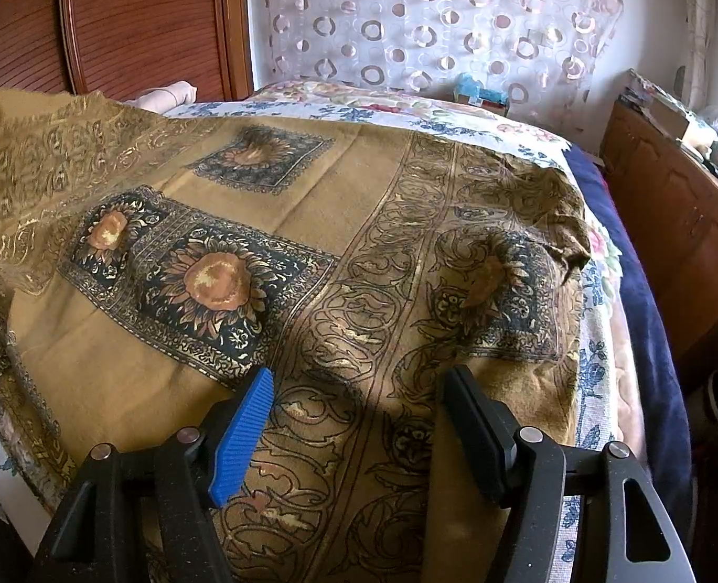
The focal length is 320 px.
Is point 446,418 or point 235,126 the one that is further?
point 235,126

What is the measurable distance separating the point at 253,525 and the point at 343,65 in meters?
2.111

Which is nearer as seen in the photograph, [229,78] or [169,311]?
[169,311]

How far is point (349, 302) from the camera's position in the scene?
147 millimetres

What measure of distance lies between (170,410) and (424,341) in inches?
4.31

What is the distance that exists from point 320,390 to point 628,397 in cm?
55.2

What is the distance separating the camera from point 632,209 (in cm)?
111.8

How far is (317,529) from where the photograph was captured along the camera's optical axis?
0.285 ft

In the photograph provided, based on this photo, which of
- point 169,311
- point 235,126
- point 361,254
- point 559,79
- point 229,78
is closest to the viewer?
point 169,311

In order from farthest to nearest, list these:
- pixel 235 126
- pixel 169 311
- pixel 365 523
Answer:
pixel 235 126
pixel 169 311
pixel 365 523

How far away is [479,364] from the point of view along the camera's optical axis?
0.401 ft

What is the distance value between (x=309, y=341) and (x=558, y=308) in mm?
113

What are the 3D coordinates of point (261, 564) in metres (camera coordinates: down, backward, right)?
(0.091, -0.077, -0.033)

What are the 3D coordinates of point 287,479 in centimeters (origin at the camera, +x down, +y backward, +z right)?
(6.5, -9.7, -2.5)

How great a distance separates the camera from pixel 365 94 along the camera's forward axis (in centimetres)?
118.0

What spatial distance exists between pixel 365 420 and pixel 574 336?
0.103 metres

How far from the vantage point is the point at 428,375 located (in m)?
0.127

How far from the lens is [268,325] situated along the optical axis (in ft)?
0.441

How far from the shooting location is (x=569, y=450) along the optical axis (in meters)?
0.067

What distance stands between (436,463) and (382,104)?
127.6 cm

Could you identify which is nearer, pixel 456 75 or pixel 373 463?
pixel 373 463

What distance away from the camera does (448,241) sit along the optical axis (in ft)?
0.559

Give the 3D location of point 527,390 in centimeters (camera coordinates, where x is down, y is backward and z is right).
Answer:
(3.9, -11.2, 6.6)
